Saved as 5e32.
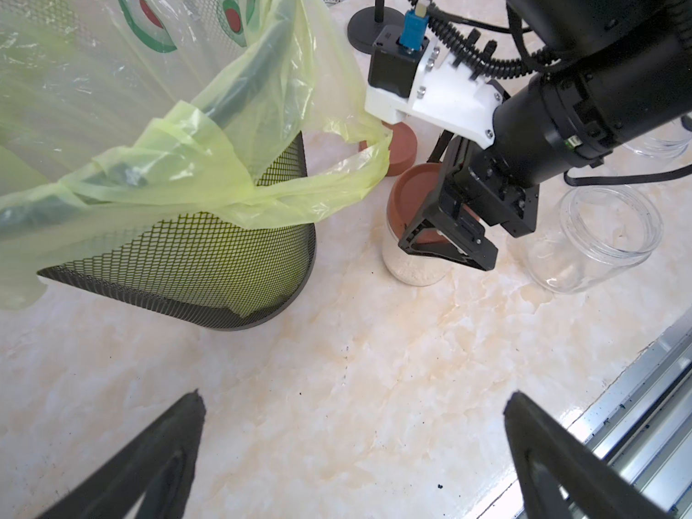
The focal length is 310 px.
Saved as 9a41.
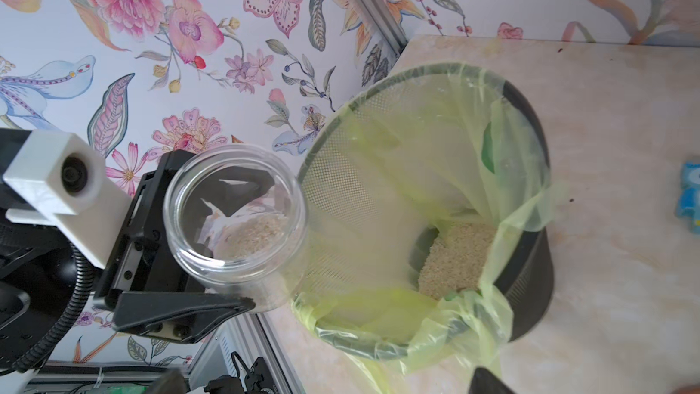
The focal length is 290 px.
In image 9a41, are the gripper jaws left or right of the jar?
right

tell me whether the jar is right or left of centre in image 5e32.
right

